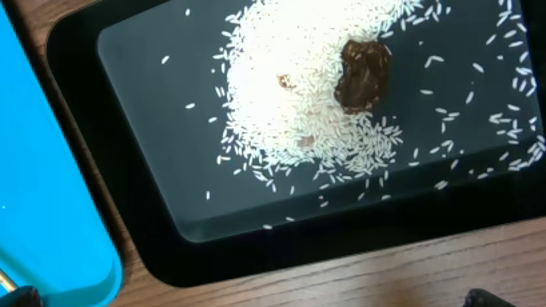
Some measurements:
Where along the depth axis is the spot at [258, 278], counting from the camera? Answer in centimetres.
32.5 centimetres.

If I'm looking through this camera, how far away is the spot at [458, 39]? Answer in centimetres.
24.8 centimetres.

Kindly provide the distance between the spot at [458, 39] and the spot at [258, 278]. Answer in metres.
0.210 metres.

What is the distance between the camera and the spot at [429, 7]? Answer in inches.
9.6 inches.

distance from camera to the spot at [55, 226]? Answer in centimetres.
33.6 centimetres.

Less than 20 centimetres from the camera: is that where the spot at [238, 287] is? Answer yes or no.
No.

